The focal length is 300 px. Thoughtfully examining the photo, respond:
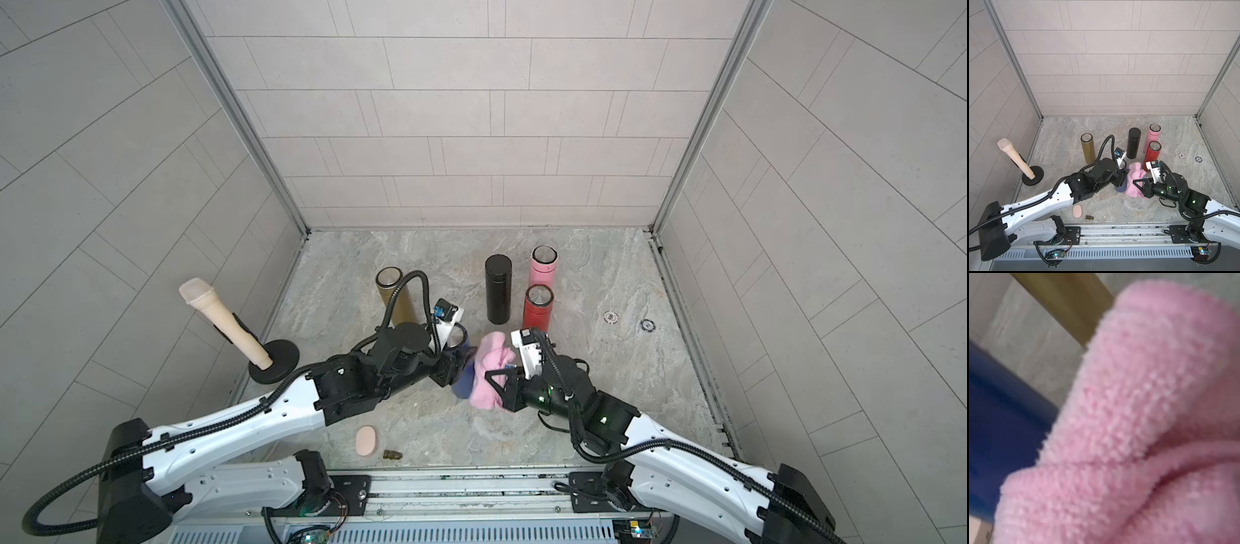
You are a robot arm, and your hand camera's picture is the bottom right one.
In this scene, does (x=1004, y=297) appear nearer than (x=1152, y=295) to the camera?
No

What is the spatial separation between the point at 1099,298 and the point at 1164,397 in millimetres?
319

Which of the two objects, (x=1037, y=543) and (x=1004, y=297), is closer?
(x=1037, y=543)

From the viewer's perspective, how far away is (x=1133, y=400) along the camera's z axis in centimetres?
5.8

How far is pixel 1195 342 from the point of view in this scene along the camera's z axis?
59 mm

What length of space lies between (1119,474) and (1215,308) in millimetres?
34

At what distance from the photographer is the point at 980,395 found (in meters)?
0.103

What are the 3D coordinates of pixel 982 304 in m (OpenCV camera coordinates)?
(-0.307, -0.243, 0.704)

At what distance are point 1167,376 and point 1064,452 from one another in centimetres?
2.4

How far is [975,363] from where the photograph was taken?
0.104 metres

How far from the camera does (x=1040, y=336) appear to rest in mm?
509

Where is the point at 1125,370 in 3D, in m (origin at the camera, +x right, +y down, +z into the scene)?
(0.003, -0.006, 0.059)

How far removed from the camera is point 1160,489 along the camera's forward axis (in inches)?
2.54

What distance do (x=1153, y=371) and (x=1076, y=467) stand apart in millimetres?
22

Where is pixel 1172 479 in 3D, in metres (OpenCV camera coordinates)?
(0.013, 0.014, 0.066)

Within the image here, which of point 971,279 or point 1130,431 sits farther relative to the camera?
point 971,279

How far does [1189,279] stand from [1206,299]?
0.331 m

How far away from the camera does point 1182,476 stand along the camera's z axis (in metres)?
0.066

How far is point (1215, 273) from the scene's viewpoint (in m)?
0.349

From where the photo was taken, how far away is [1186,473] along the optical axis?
6.7 cm
